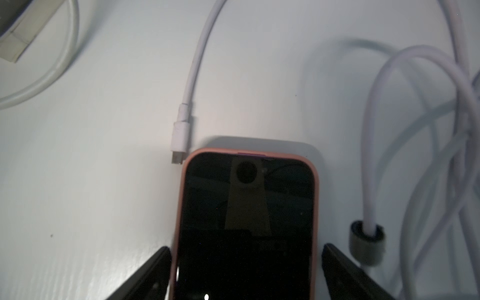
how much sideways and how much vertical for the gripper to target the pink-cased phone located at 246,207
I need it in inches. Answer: 0.1 to the right and 0.9 up
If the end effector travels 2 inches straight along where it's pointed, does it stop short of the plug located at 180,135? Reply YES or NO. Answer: NO
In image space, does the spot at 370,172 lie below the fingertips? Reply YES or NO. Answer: NO
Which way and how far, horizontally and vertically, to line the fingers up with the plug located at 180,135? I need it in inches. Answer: 1.5 to the left and 2.1 up
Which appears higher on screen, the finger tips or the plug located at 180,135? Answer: the plug located at 180,135
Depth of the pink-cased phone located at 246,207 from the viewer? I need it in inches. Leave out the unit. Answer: 3.6
